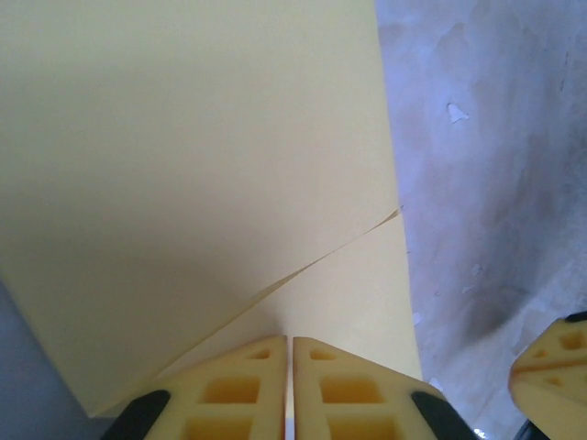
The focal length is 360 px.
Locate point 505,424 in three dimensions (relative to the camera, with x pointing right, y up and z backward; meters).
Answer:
(0.136, -0.126, -0.223)

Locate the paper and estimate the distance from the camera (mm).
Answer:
(202,137), 75 mm

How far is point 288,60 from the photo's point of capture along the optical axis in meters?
0.09

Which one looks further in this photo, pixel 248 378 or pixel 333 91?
pixel 333 91

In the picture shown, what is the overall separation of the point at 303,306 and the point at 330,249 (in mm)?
18

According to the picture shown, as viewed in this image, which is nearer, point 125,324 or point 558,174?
point 125,324

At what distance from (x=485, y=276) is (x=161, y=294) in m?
0.15

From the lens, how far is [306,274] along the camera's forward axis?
3.89 inches

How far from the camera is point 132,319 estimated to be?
72 millimetres

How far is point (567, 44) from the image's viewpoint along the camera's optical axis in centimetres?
19.2

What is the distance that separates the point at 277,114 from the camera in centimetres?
8.5

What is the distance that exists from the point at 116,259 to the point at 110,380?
2.4 centimetres

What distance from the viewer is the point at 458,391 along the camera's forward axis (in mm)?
172

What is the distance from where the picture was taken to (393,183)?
0.383 feet

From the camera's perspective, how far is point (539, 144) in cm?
18.9

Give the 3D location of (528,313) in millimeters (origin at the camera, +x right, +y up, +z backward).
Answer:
(147, -55, -218)

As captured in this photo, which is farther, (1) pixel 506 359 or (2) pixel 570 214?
(2) pixel 570 214
